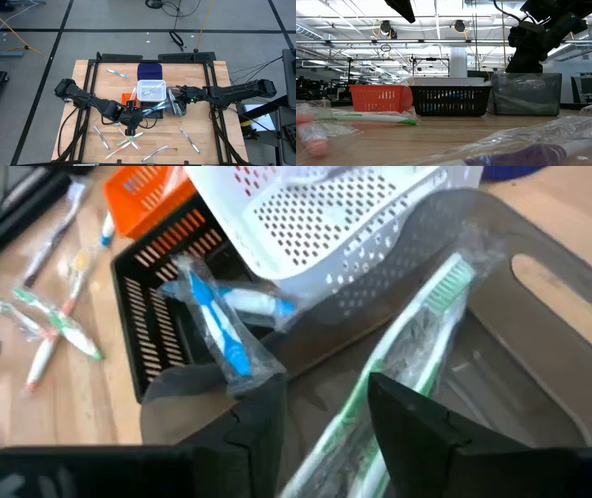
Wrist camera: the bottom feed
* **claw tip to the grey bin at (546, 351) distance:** 0.114 m
